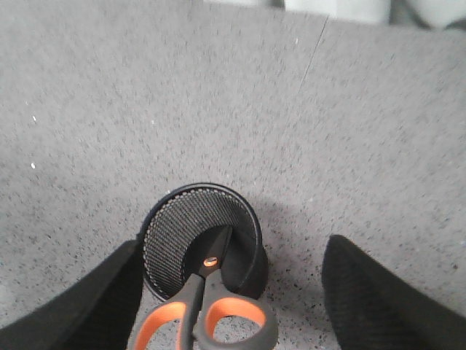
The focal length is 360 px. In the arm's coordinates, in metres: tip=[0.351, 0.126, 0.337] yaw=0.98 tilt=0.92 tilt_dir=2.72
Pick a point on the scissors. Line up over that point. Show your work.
Scissors: pixel (204, 298)
Going straight down, the gripper lands at: (268, 302)
Offset right in the picture ≈ -0.032 m
Offset up in the picture ≈ 0.004 m
Picture right, in the arm's axes = (cos(yaw), sin(yaw)) = (cos(0.98), sin(0.98)) = (0.557, 0.830)
Picture up, in the arm's axes = (-sin(yaw), cos(yaw)) = (-0.830, 0.557)
Move = offset right × picture right + offset up × picture up = -0.032 × (0.557, 0.830) + 0.004 × (-0.830, 0.557) = (-0.021, -0.024) m
New position = tip + move = (0.351, 0.126) + (-0.021, -0.024) = (0.330, 0.102) m
Length of the move = √((-0.021)² + (-0.024)²) = 0.032 m
Lined up before the move (within 0.02 m)? 0.032 ≥ 0.02, so no
